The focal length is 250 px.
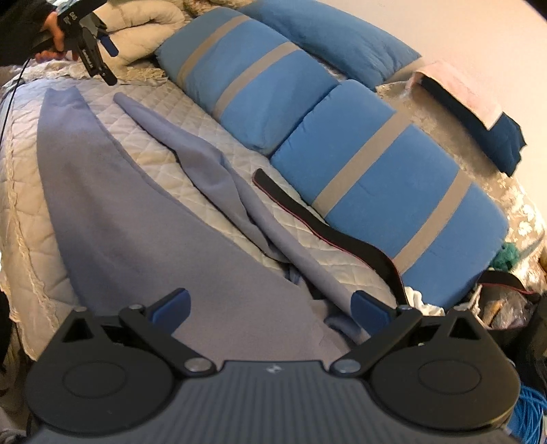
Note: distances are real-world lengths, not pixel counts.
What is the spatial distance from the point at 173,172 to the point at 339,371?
1.362ft

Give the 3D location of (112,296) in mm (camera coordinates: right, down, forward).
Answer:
(-146, 60, 195)

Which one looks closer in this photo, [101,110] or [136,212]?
[136,212]

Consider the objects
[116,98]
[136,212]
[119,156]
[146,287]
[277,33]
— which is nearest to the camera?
[146,287]

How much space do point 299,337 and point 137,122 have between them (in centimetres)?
50.1

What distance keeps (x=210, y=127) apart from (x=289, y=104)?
217 mm

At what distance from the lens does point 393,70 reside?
0.623 meters

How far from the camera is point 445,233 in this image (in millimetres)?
470

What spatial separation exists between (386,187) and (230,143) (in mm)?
380

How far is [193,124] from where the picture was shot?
0.590 meters

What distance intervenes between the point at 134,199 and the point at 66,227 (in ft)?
0.314

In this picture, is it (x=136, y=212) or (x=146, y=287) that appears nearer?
(x=146, y=287)

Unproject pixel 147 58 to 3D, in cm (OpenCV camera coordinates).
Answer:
(-44.5, -62.2, 67.5)

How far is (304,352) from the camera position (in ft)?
0.879

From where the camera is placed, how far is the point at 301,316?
301 mm

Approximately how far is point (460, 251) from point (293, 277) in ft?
1.344

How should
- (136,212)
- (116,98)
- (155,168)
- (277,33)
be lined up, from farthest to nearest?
(277,33)
(116,98)
(155,168)
(136,212)

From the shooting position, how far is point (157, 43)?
0.617 metres

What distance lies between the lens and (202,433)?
3.5cm

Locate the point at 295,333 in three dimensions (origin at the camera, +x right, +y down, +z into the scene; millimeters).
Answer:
(27, 119, 280)

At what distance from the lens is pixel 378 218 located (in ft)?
1.716

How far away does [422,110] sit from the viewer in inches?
21.97

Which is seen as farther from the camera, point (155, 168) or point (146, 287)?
point (155, 168)
